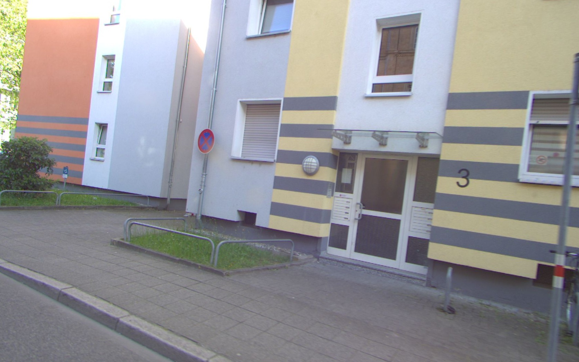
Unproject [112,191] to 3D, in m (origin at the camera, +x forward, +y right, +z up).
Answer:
(14.52, -7.45, -0.44)

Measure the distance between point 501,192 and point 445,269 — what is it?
4.98ft

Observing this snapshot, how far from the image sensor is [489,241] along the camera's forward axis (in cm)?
538

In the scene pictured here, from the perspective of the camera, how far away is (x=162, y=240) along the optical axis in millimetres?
6414

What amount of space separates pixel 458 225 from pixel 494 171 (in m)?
1.01

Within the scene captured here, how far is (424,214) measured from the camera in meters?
6.36

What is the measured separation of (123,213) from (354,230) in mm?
8277

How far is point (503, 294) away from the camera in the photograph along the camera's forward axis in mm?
5344

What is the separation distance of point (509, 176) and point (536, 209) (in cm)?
60

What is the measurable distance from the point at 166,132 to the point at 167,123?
338mm

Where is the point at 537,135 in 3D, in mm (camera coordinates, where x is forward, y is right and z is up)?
(5593, 4065, 725)

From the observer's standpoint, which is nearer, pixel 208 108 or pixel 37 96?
pixel 208 108

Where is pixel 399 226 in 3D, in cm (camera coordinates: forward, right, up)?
(654, 213, -85)

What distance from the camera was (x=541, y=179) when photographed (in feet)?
17.7

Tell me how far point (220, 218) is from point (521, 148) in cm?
620

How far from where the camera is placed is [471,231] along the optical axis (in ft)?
18.3

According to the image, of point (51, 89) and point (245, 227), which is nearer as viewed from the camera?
point (245, 227)

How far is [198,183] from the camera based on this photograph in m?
8.74

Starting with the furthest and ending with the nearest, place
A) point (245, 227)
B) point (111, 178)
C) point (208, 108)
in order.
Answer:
1. point (111, 178)
2. point (208, 108)
3. point (245, 227)

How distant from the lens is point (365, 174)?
698 cm

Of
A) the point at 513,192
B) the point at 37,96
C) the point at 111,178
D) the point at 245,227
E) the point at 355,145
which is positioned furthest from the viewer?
the point at 37,96

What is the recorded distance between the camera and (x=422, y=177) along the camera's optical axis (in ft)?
20.9

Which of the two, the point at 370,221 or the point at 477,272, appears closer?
the point at 477,272
